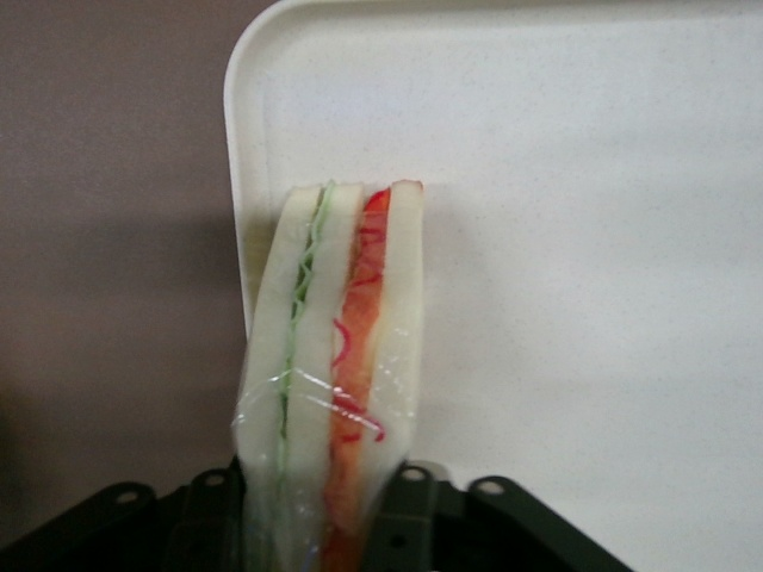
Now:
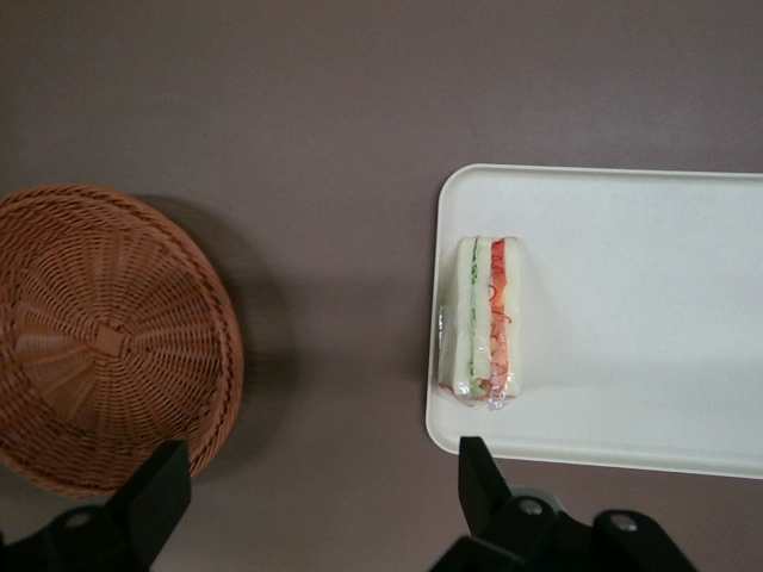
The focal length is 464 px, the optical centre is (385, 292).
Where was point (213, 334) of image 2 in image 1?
out of view
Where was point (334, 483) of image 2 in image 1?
out of view
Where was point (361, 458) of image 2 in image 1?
out of view
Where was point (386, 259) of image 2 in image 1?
[148, 253]
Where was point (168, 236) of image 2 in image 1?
out of view
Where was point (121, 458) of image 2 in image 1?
out of view
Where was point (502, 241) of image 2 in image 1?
[386, 193]
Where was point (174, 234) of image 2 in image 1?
out of view
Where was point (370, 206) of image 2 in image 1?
[90, 138]
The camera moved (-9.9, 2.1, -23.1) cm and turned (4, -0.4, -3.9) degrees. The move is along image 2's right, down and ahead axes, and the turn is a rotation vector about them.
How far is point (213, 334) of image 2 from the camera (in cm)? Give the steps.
Same point in image 1: out of view, so can't triangulate
Depth by eye ≈ 43.5 cm
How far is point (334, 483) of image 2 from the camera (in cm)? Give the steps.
Same point in image 1: out of view, so can't triangulate
Depth by eye ≈ 46.8 cm
